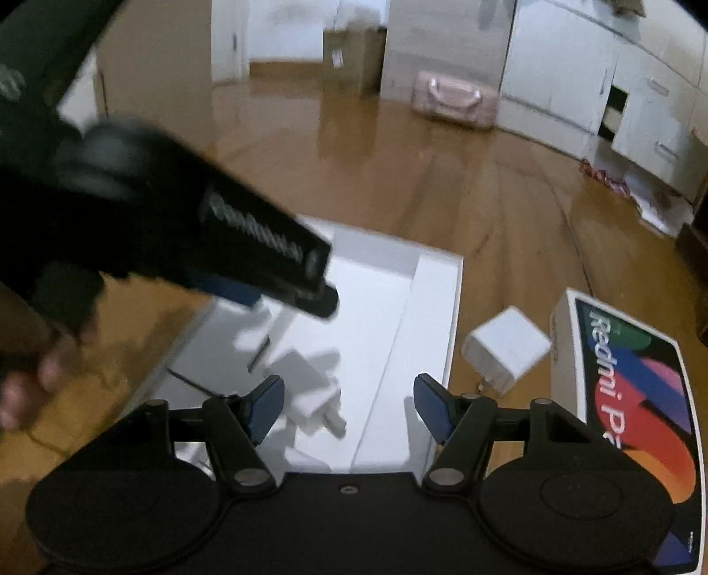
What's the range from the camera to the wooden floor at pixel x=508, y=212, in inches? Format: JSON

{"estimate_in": 18.4}

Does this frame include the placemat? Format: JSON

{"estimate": false}

